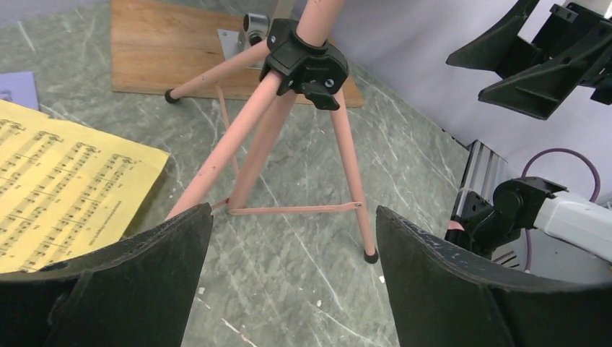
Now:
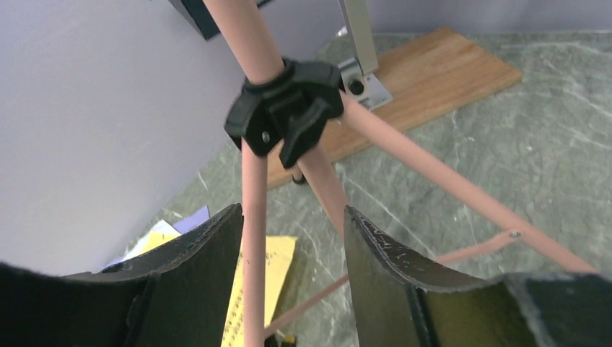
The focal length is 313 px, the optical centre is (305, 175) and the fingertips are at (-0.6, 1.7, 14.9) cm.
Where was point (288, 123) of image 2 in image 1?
[306, 83]
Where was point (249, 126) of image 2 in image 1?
[292, 71]
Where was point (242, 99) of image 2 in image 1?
[290, 47]
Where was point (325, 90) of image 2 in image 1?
[340, 75]
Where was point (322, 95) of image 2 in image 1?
[336, 77]
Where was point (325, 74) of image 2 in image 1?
[343, 63]
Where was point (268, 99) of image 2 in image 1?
[310, 60]
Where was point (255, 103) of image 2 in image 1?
[303, 57]
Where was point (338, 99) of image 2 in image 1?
[340, 84]
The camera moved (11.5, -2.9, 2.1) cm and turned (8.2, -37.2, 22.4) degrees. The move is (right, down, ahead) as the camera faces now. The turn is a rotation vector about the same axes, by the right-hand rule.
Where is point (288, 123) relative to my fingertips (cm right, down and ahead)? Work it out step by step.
In image 1: (306, 83)
Lens distortion: small
Corrected for the turn = (306, 83) rotated by (-8.2, 37.2, -22.4) degrees = (496, 80)
Parallax in x = 496 - 288 = 208 px
Pixels from centre = 496 - 305 = 191 px
Depth = (focal length × move right - pixels from centre × move ahead) / parallax = (313 × 11.5 - 191 × 2.1) / 208 = (3599.5 - 401.1) / 208 = 3198.4 / 208 = 15.4 cm
Right of the camera = (x - centre x) × depth / focal length = (288 - 305) × 15.4 / 313 = -0.8 cm
Down from the camera = (y - centre y) × depth / focal length = (123 - 175) × 15.4 / 313 = -2.6 cm
Offset = (right, down, depth) - fingertips = (-0.8, -2.6, 15.4) - (-0.6, 1.7, 14.9) = (-0.2, -4.3, 0.5) cm
Would the fingertips close on that exact spot? no
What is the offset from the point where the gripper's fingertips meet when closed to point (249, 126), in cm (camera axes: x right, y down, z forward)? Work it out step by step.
In image 1: (292, 71)
Lens distortion: small
Corrected for the turn = (292, 71) rotated by (-8.2, 37.2, -22.4) degrees = (473, 77)
Parallax in x = 473 - 249 = 224 px
Pixels from centre = 473 - 305 = 168 px
Depth = (focal length × move right - pixels from centre × move ahead) / parallax = (313 × 11.5 - 168 × 2.1) / 224 = (3599.5 - 352.8) / 224 = 3246.7 / 224 = 14.5 cm
Right of the camera = (x - centre x) × depth / focal length = (249 - 305) × 14.5 / 313 = -2.6 cm
Down from the camera = (y - centre y) × depth / focal length = (126 - 175) × 14.5 / 313 = -2.3 cm
Offset = (right, down, depth) - fingertips = (-2.6, -2.3, 14.5) - (-0.6, 1.7, 14.9) = (-2.0, -4.0, -0.4) cm
Would the fingertips close on that exact spot? no
